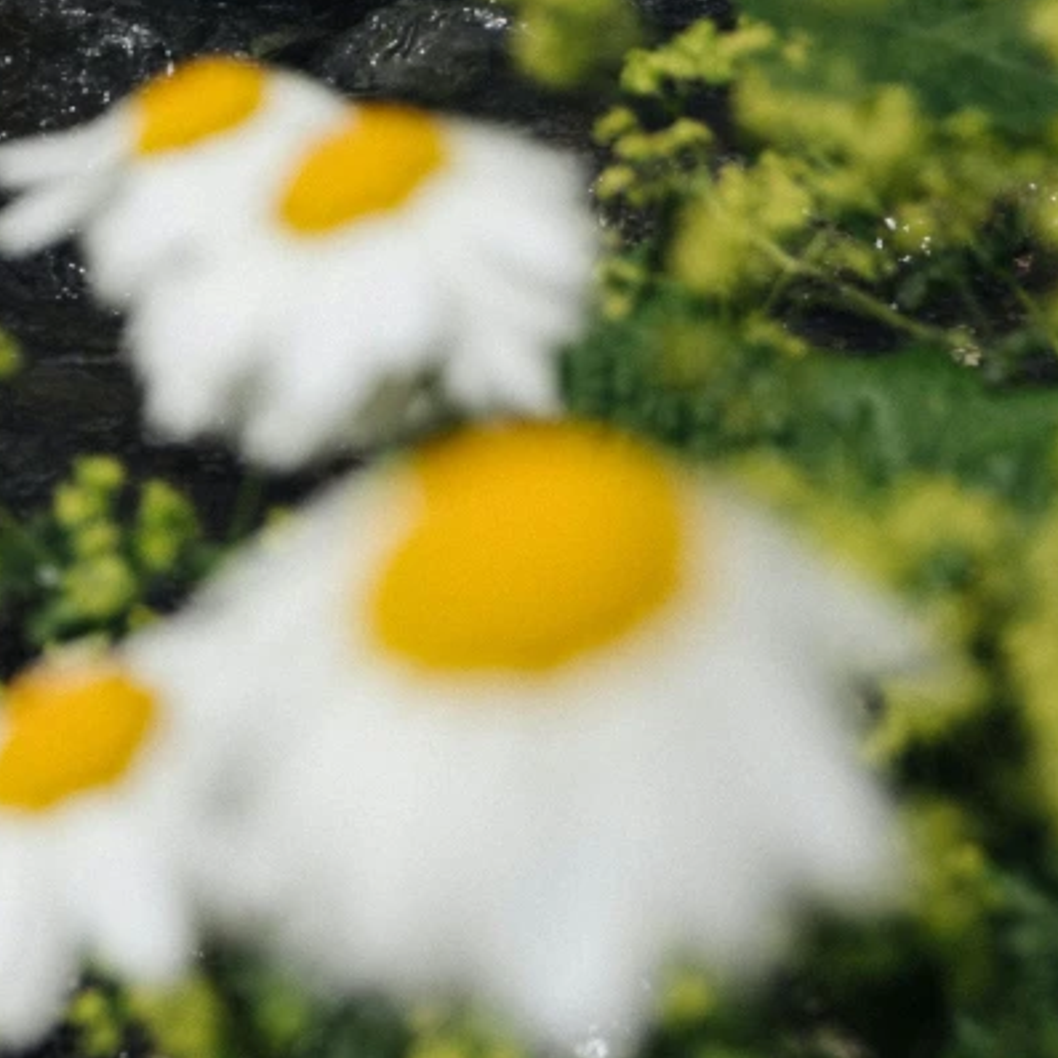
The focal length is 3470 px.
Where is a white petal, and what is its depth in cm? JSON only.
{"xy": [6, 944], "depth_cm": 21.3}
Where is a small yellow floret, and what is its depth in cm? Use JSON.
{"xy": [529, 550], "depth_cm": 17.9}
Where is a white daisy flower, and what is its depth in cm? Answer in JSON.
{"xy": [547, 731], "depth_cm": 17.7}
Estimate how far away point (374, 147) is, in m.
0.217
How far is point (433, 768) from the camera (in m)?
0.178
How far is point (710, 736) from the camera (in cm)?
17.8
